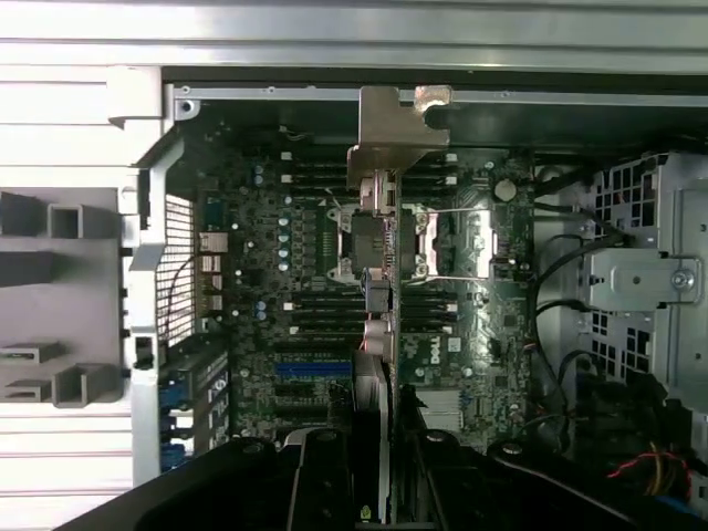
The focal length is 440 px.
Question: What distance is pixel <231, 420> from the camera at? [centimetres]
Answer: 41.1 cm.

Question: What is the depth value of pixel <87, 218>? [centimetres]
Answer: 38.2 cm.

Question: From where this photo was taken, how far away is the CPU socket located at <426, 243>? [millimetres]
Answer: 398 mm.

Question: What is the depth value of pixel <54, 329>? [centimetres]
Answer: 41.7 cm.

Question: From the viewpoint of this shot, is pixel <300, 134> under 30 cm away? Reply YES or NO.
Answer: NO.

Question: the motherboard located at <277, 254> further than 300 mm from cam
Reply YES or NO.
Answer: YES.

